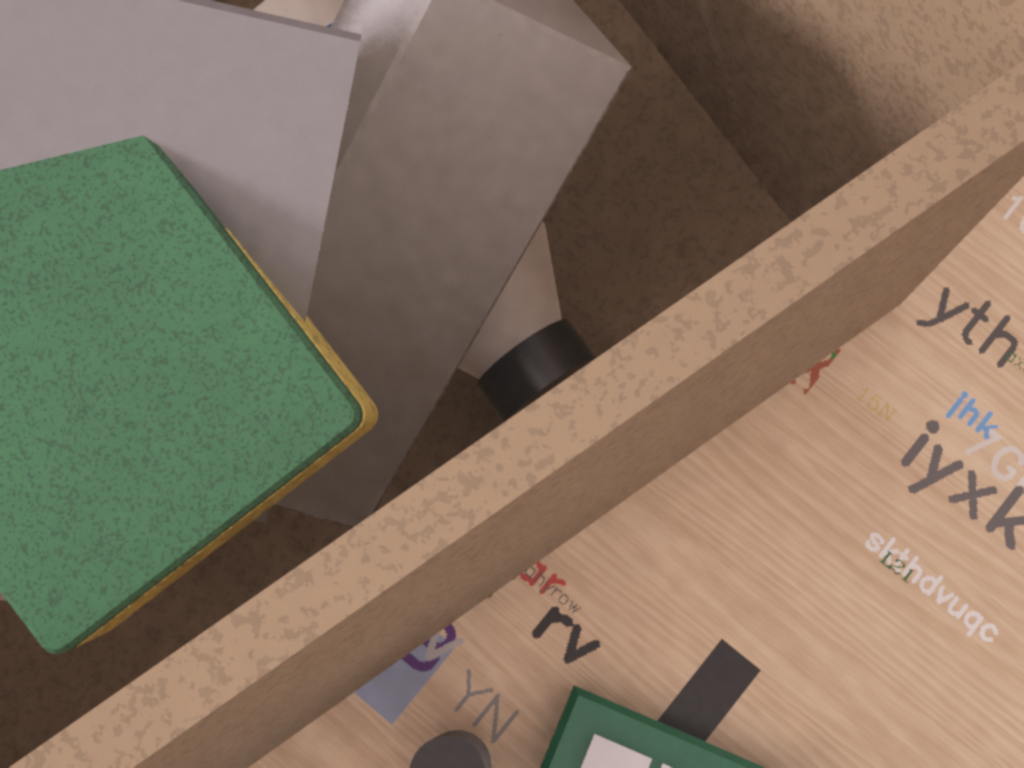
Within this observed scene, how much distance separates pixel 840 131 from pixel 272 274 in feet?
0.500

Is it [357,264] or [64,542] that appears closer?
[64,542]

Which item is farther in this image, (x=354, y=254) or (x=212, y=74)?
(x=354, y=254)

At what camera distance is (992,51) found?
0.929ft

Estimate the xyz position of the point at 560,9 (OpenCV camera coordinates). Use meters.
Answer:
(0.011, -0.083, 0.340)

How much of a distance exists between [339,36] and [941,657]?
248mm

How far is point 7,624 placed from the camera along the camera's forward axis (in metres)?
0.420

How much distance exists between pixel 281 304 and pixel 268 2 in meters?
0.152

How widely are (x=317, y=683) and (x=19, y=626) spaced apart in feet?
0.434

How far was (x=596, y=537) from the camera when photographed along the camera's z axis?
42.6 centimetres

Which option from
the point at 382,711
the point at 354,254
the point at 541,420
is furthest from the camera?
the point at 382,711

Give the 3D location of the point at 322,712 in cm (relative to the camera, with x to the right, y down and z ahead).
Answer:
(-5.0, 8.7, 40.9)

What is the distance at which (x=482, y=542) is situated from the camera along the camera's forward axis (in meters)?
0.286

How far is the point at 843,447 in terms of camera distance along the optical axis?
1.410ft

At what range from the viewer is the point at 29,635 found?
1.375 feet

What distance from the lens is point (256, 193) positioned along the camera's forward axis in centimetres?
28.2

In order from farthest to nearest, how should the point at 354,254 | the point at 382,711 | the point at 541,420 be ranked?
the point at 382,711 > the point at 354,254 > the point at 541,420

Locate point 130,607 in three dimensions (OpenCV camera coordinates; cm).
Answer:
(-7.1, 4.1, 28.6)

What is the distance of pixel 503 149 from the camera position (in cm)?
32.6

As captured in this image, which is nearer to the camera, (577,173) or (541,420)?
(541,420)

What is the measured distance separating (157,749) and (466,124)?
142 mm

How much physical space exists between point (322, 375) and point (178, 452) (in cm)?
2.9

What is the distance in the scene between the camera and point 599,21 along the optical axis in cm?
45.2
